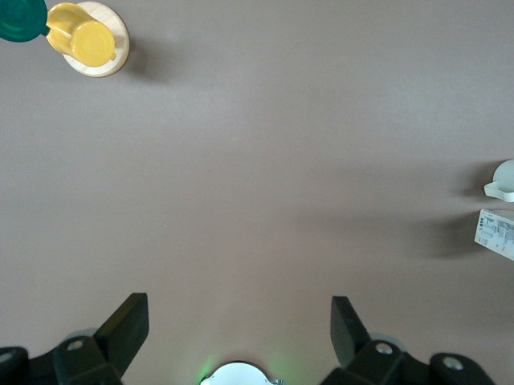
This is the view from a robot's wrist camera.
The separation between the fingertips and the green cap measures 402 millimeters.
